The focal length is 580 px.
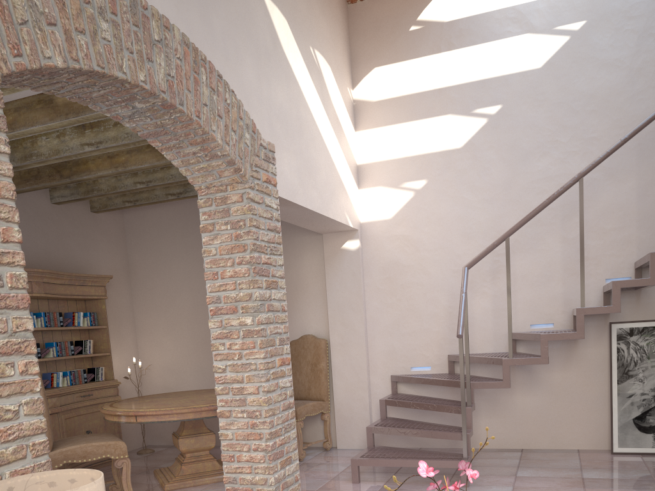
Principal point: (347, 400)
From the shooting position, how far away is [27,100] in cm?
377

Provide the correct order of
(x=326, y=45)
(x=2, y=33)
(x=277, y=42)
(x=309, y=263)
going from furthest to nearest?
(x=309, y=263) → (x=326, y=45) → (x=277, y=42) → (x=2, y=33)

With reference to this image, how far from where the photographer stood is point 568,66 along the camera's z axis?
5047 mm

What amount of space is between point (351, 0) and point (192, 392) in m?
4.07

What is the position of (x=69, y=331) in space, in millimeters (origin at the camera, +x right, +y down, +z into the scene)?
(-2851, -707, 5952)

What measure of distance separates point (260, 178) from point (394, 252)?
7.27 feet

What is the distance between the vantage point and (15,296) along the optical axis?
2.08 metres

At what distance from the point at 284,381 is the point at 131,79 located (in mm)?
2054

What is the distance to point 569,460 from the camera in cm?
507

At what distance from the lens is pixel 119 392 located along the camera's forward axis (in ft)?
21.9

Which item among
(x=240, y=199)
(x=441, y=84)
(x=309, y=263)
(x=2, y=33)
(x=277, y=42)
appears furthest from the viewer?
(x=309, y=263)

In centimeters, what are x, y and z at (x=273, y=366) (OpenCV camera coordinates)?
(-50, -23, 397)

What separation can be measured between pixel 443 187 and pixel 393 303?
1.19m

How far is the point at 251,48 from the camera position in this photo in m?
3.79

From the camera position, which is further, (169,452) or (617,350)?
(169,452)

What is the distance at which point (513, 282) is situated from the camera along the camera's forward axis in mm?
5447

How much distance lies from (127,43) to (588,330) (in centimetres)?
427

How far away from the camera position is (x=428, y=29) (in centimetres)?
539

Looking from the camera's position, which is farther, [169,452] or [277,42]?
[169,452]

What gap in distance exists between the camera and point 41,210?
572cm

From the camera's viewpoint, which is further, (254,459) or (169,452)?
(169,452)

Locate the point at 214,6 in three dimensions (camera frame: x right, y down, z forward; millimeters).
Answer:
(-772, -2297, 3376)

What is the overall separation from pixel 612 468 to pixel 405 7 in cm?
458
